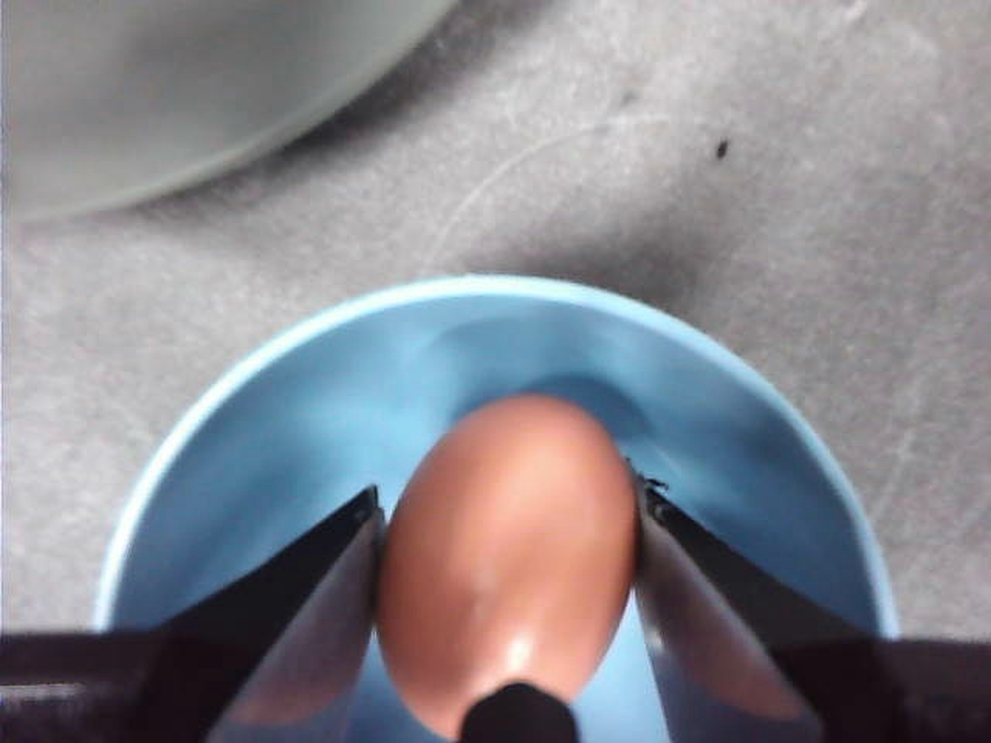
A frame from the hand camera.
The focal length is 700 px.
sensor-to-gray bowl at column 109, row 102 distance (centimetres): 9.9
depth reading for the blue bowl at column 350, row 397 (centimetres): 12.6
